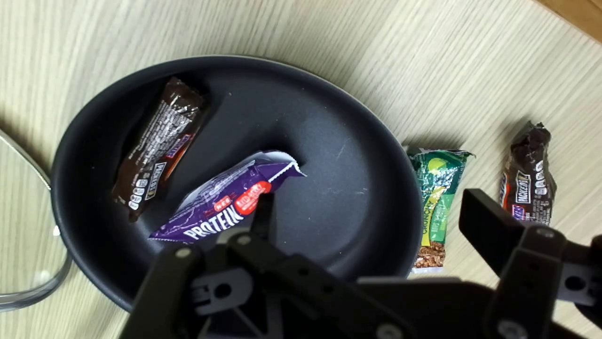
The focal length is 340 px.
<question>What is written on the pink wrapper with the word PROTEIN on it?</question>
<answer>The wrapper that says PROTEIN is mainly purple, not pink.</answer>
<question>What's farther from the viewpoint: the black pan near x=324, y=141 or the spot at pixel x=15, y=234?</question>
<answer>The spot at pixel x=15, y=234</answer>
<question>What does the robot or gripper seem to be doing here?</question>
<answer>It seems to be moving wrapped snack bars into or out of the pan.</answer>
<question>Along the viewing direction, how far away is the spot at pixel x=376, y=183? No need to be exact. Don't use digits.</question>
<answer>Twelve inches</answer>
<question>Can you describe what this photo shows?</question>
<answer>A dark pan sits on a light wood-grain table with a brown-wrapped bar and a purple-wrapped bar inside it. To the right of the pan lie a green and yellow wrapped bar and another brown-wrapped bar. Black gripper parts show along the bottom and right, and part of a clear glass object with a metal rim is at the left edge.</answer>
